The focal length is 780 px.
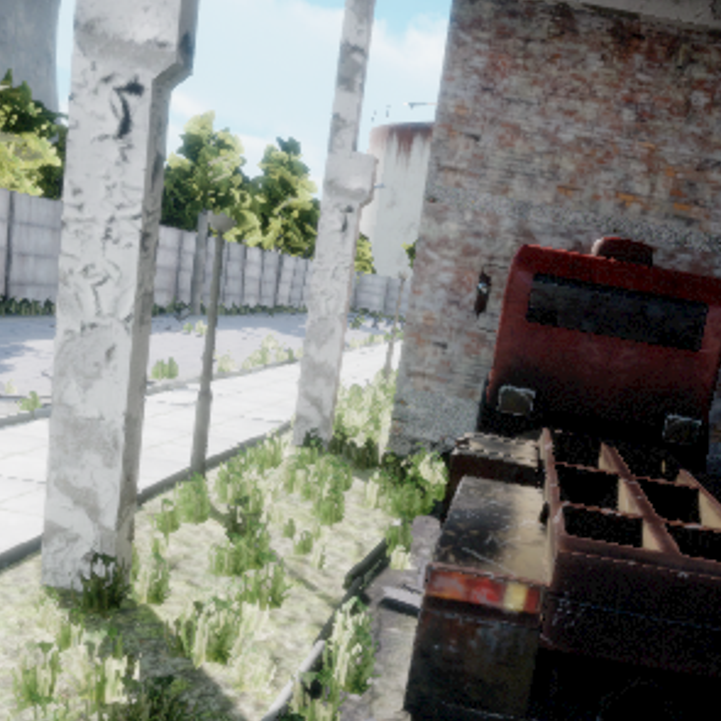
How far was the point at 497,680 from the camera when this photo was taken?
163 inches

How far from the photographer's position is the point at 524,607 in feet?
13.5

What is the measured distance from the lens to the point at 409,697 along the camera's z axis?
422 cm

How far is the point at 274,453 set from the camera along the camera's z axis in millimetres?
11784

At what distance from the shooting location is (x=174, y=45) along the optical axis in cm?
643

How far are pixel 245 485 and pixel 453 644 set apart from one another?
589cm

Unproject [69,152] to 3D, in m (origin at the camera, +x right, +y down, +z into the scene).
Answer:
(-2.07, -1.49, 6.66)

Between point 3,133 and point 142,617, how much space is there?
32.3 m

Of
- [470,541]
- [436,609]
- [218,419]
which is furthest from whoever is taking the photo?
[218,419]

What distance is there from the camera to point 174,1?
21.0 feet

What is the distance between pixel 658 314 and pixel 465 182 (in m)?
3.99

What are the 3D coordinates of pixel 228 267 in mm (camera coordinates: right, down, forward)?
(-6684, -4727, 46026)

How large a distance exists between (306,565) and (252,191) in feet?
181

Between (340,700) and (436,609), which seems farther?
(340,700)

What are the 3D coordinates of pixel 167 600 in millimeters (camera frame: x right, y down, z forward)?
(-1585, 2069, 6874)

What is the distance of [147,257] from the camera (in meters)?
6.75

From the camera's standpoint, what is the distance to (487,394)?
1000cm

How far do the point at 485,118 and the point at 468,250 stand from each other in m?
2.15

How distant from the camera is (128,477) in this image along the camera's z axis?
271 inches

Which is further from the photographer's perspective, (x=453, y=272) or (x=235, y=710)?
(x=453, y=272)

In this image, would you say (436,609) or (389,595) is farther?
(389,595)

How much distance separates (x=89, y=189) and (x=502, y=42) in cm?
895

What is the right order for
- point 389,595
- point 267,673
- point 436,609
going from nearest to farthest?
point 436,609
point 267,673
point 389,595
